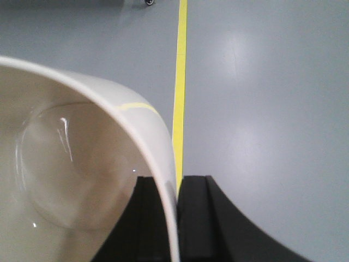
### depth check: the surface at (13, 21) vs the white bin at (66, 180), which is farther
The surface at (13, 21).

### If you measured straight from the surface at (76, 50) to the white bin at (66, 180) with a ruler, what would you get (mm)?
Approx. 1717 mm.

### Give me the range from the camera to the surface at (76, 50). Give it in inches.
Approx. 68.6 in.

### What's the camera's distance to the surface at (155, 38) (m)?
Approx. 1.797 m.

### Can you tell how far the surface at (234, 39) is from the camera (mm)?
Approx. 1761 mm.

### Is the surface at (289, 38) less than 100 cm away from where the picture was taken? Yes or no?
No.

